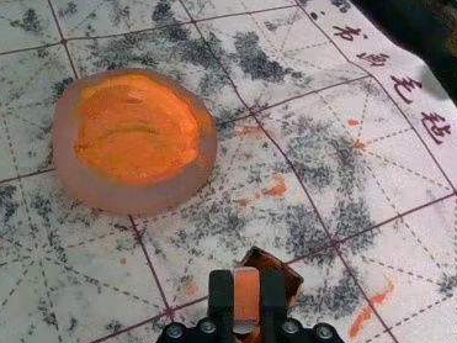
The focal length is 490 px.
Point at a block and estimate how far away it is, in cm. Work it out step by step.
Pixel: (246, 299)
Edges: (246, 267), (246, 333)
Size in pixels = 333 - 267 = 66 px
Real size ≈ 2.1 cm
Depth = focal length × real size / size in pixels = 490 × 2.1 / 66 = 15.6 cm
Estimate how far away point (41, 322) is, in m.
0.218
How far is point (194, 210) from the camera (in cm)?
26.7
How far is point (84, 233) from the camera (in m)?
0.250
